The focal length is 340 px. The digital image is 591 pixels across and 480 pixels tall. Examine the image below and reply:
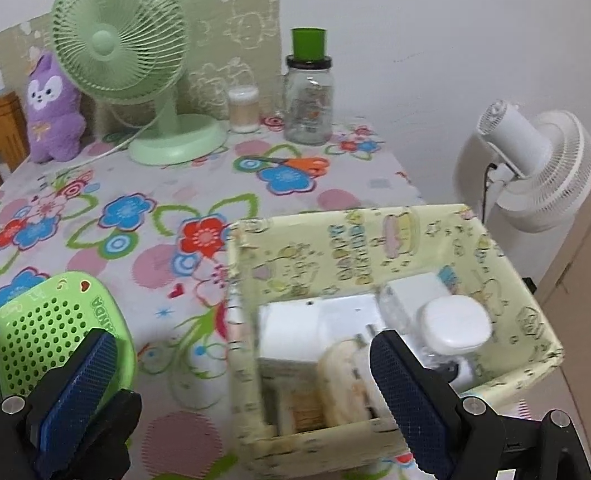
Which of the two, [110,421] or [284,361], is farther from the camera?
[284,361]

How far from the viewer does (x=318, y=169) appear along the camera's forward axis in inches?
19.03

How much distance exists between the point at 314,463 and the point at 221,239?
0.894 feet

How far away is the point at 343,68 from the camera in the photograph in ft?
1.984

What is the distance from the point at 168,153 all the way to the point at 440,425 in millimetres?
513

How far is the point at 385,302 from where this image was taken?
0.274m

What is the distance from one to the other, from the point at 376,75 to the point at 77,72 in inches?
21.09

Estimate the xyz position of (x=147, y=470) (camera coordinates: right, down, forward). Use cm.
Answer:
(-9.6, 16.1, 18.2)

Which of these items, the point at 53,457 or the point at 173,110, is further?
the point at 173,110

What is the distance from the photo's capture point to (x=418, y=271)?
283mm

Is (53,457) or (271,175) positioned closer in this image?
(53,457)

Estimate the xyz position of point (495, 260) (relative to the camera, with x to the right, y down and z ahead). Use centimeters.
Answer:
(14.8, 1.4, 22.1)

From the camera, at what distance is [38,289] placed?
122 millimetres

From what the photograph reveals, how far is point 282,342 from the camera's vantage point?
23.4 cm

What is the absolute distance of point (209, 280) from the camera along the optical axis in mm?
322

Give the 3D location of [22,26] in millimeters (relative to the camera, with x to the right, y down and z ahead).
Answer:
(-513, -430, 412)

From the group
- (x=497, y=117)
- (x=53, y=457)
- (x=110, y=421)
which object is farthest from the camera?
(x=497, y=117)

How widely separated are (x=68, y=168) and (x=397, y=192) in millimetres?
535

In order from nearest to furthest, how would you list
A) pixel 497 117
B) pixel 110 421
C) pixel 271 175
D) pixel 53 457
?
pixel 53 457, pixel 110 421, pixel 271 175, pixel 497 117

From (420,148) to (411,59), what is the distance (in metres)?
0.209

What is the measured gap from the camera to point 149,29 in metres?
0.327

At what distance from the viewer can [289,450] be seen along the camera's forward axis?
123 mm

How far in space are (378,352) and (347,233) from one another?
0.476ft
